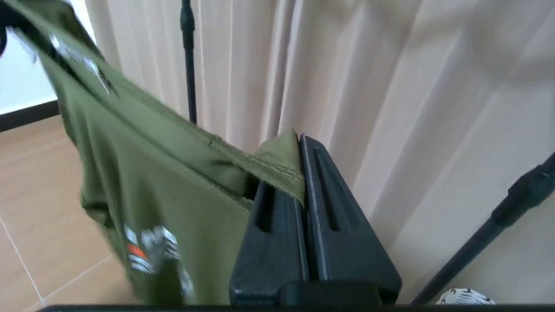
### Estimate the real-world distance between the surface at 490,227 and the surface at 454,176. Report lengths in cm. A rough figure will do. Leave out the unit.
26

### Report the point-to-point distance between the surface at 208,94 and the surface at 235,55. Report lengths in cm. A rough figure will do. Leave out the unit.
24

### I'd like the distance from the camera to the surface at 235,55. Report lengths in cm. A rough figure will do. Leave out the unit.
81

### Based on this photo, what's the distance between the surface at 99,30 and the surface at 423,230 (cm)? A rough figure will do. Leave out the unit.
146

